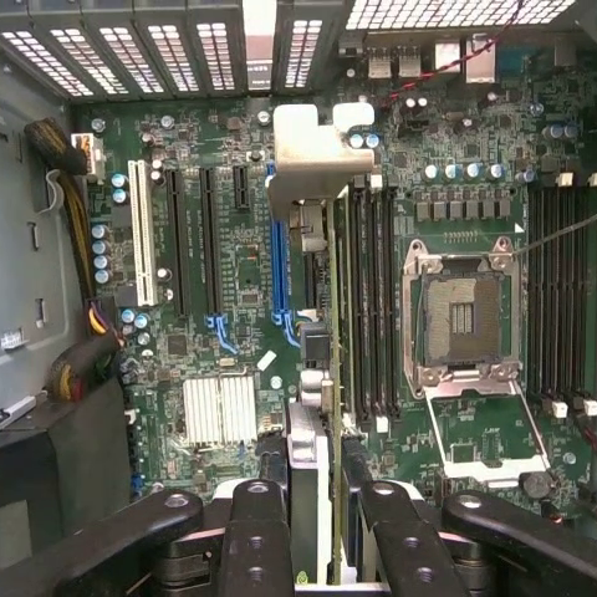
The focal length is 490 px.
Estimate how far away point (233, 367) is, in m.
0.313
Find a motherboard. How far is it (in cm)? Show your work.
Position in the image: (220, 286)
Edge pixels: (99, 286), (594, 281)
Apparent span = sqrt((594 - 99)**2 + (286 - 281)**2) = 495 px
Real span ~ 31.6 cm
Depth = focal length * real span / apparent span = 490 * 31.6 / 495 = 31.3 cm
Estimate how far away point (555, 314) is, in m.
0.315
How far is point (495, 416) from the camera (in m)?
0.323
